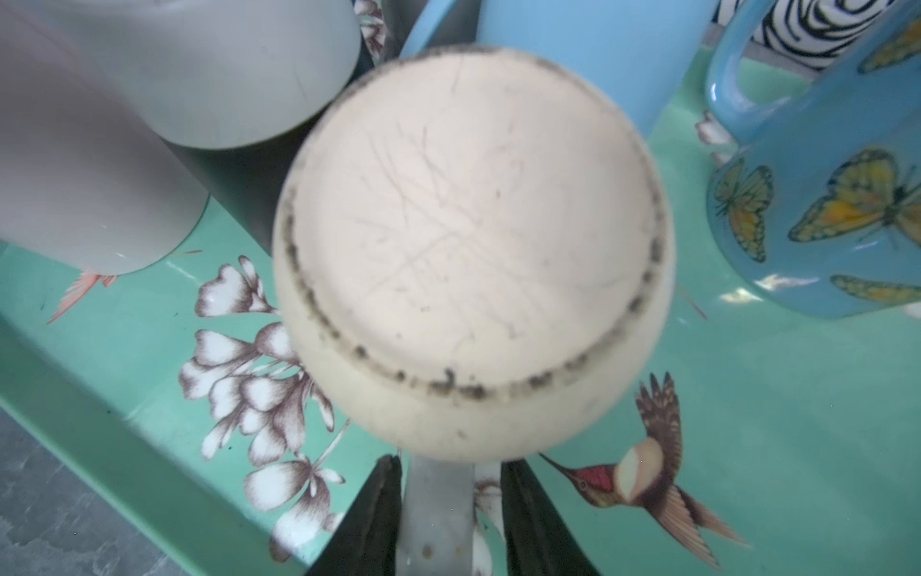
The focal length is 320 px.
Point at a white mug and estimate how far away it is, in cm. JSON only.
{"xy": [475, 243], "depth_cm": 5.7}
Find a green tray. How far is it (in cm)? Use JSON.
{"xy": [797, 390], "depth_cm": 13.4}
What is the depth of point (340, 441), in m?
0.134
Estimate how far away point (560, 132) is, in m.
0.061
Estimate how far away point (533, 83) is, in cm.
6.4
